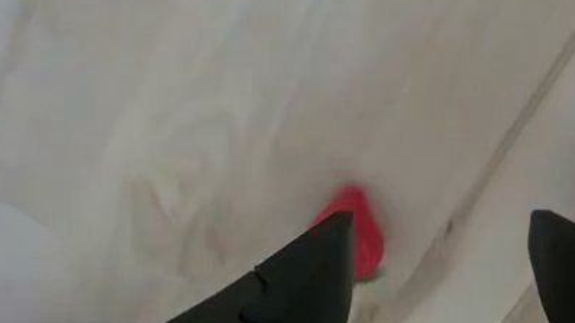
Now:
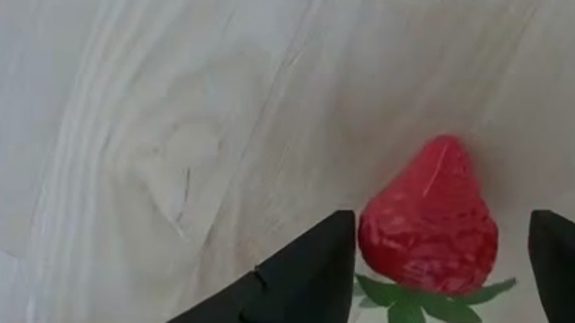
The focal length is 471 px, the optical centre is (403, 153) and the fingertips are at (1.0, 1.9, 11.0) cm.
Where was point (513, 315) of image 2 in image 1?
[379, 284]
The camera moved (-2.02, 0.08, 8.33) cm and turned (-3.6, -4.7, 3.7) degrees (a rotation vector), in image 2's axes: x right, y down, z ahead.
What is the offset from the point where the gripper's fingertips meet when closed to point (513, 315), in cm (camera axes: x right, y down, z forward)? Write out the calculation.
Same point in image 1: (379, 284)
Lens distortion: small
Without the rotation = (379, 284) rotated by (3.6, 4.7, -3.7) degrees = (425, 253)
Shift in x = 425 - 513 = -88 px
Pixels from centre = 425 - 403 = 22 px
Depth = (focal length * move right - pixels from centre * move ahead) / shift = (471 * (-2.02) - 22 * 8.33) / (-88) = (-951.42 - 183.26) / (-88) = -1134.68 / (-88) = 12.9 cm
Right of the camera = (x - centre x) * depth / focal length = (513 - 403) * 12.9 / 471 = 3.0 cm
Down from the camera = (y - centre y) * depth / focal length = (315 - 153) * 12.9 / 471 = 4.4 cm
From the fingertips = (right, down, depth) - fingertips = (3.0, 4.4, 12.9) - (1.0, 1.9, 11.0) = (2.0, 2.5, 1.9) cm
Is that point where the fingertips would close? no
